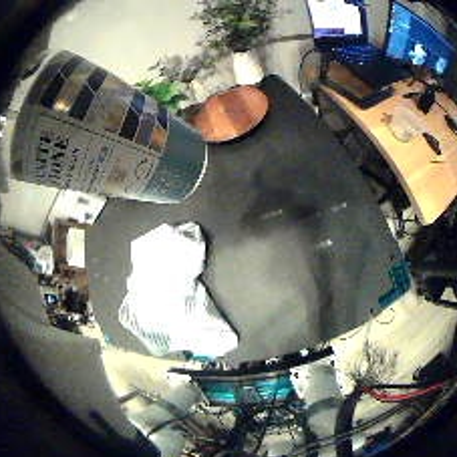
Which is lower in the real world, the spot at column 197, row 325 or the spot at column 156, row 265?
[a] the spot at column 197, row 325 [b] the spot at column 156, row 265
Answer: a
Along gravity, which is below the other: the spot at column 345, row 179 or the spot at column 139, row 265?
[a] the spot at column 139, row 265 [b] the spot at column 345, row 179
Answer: b
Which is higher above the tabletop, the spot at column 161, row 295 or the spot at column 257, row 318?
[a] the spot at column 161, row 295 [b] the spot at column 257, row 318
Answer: a
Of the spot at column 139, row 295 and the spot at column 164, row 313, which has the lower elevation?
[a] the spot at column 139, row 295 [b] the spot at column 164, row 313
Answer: b
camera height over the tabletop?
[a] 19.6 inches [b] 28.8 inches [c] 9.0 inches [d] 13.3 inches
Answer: d
